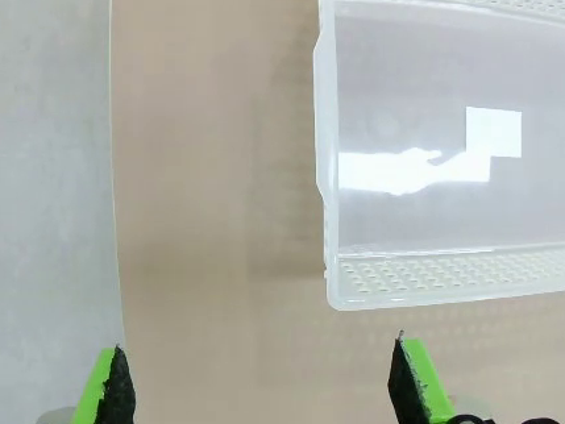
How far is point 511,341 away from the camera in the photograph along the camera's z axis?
36.0cm

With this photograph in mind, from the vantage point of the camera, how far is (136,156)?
0.316 metres

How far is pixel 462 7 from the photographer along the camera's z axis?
1.050ft

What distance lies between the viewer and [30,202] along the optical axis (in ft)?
3.885

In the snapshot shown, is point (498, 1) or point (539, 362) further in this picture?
point (539, 362)

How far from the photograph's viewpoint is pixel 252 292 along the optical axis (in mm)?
334

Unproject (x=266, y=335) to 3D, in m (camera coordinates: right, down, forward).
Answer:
(-0.011, 0.089, 0.339)

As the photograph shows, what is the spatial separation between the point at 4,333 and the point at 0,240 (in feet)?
0.946

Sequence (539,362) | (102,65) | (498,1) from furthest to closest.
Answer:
(102,65) → (539,362) → (498,1)

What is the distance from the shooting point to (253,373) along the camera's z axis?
34.2 centimetres

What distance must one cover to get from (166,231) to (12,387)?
1.305 m

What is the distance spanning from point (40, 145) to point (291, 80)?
3.529 feet

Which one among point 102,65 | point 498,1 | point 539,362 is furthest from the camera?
point 102,65

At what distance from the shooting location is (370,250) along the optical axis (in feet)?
1.110

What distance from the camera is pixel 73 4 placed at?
112.3 centimetres

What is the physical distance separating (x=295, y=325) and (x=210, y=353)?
6.6 cm

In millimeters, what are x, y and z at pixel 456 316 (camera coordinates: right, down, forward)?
(137, 80, 352)

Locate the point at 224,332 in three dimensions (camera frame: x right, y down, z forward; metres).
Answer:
(-0.041, 0.087, 0.336)

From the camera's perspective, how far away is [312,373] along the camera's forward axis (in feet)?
1.135

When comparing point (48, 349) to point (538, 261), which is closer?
point (538, 261)

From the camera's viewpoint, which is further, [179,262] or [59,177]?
[59,177]

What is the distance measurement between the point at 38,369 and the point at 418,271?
132.2cm

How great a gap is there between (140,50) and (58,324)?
3.823ft
